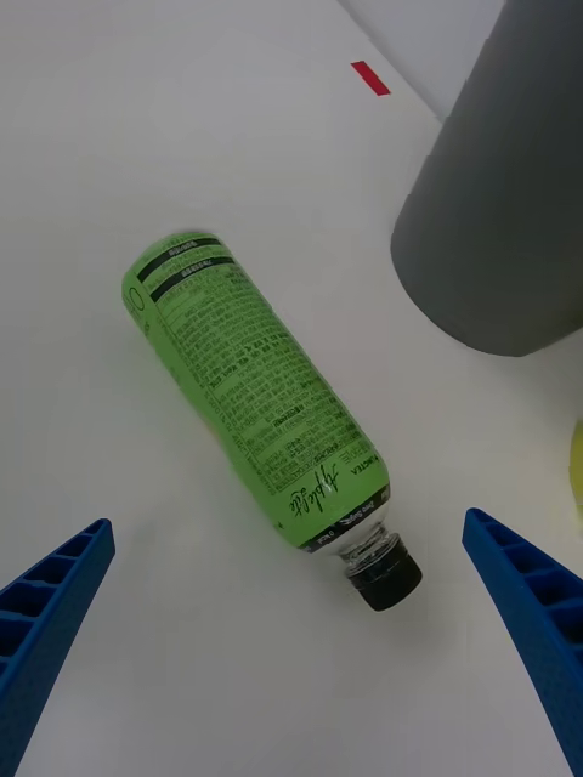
The true width of the green plastic bottle is 0.058 m.
The object referred to as the green plastic bottle is roughly 0.202 m long.
Given the gray bin and the green plastic bottle, the farther one from the lens is the gray bin.
Width-wise, the black cap comes in at 0.029 m.
The depth of the black cap is 0.213 m.
